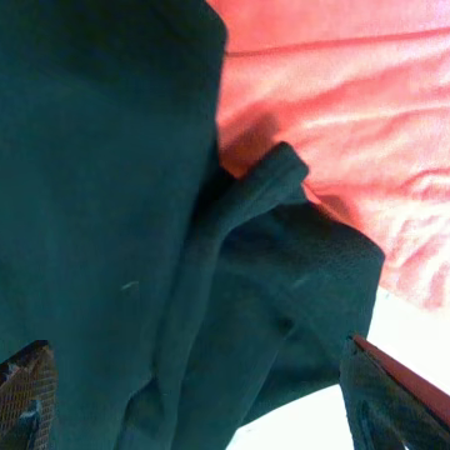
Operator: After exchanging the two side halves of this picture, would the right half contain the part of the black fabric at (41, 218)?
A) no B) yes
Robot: B)
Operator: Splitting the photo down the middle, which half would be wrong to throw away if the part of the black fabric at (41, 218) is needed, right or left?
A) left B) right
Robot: A)
